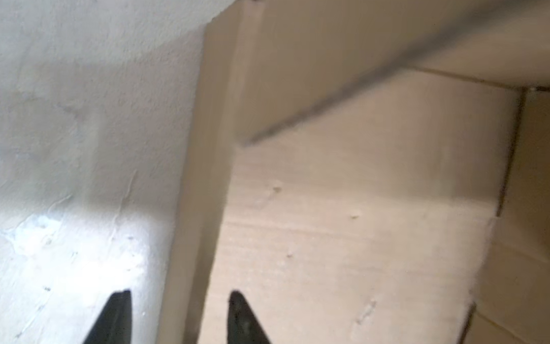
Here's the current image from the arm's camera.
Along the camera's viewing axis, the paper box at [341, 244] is 6.7 in out.
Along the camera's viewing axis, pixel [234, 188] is 5.7 in out.
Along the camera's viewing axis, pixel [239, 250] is 6.0 in out.
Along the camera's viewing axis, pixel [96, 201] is 4.9 in out.
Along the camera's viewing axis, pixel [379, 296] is 7.3 in out.
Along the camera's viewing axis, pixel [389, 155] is 6.6 in out.
